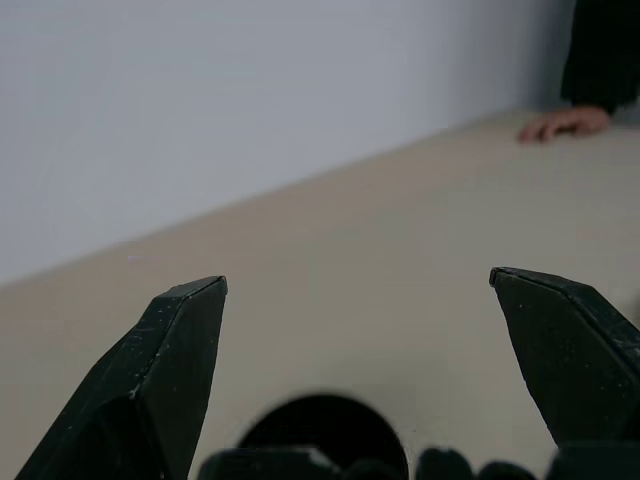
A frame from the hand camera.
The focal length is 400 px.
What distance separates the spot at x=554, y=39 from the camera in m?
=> 0.875 meters
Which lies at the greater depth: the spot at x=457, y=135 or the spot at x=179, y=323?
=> the spot at x=457, y=135
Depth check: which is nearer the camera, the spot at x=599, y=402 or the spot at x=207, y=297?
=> the spot at x=599, y=402
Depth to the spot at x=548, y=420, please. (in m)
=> 0.081 meters
